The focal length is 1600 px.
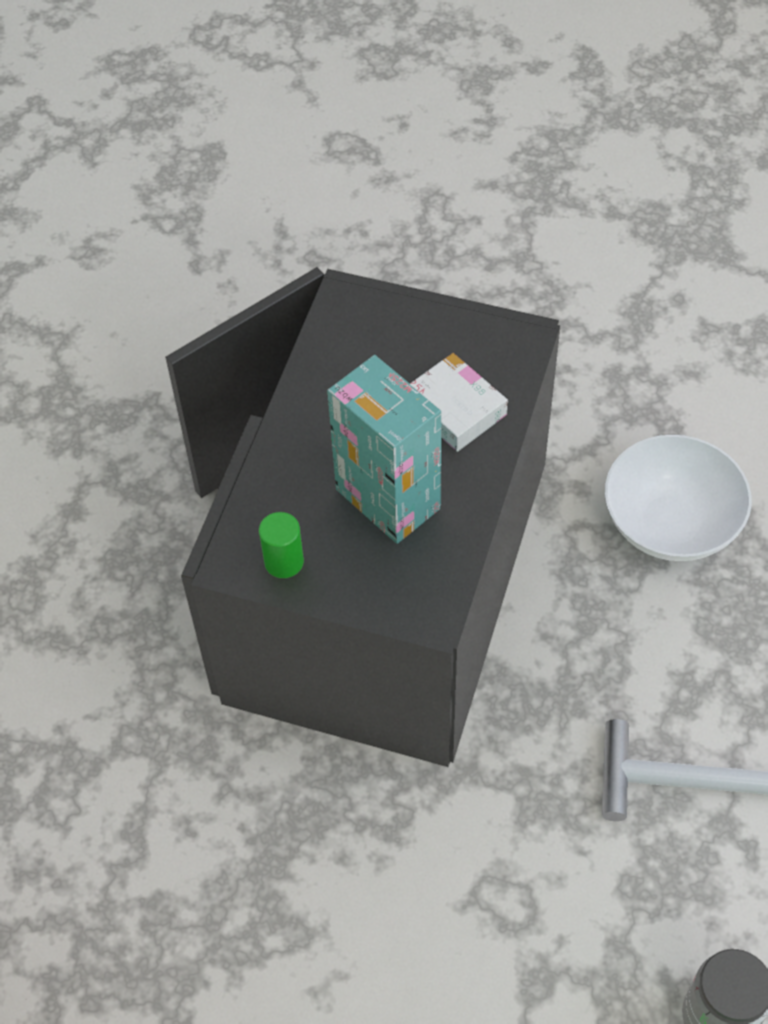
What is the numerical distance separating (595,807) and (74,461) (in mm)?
779

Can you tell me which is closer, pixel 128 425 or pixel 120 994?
pixel 120 994

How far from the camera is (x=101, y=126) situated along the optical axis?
233.3 cm

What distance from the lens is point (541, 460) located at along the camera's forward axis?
1.93 m

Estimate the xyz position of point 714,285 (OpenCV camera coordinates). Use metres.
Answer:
(0.444, -0.304, 2.145)

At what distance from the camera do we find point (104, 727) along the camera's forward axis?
1.82 m

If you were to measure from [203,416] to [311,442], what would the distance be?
0.22 metres

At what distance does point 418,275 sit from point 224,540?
67.8 centimetres

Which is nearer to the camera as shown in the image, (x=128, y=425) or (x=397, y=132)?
(x=128, y=425)

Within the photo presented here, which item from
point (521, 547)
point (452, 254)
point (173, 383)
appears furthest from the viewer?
point (452, 254)

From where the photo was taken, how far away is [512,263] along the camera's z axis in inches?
85.58

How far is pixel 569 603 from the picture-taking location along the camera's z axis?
1888mm

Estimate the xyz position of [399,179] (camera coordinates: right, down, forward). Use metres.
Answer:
(0.022, -0.471, 2.262)

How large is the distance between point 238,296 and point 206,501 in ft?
1.08

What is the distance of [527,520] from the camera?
1.94 metres

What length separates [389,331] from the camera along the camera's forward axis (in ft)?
5.79

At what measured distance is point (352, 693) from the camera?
1.69 meters
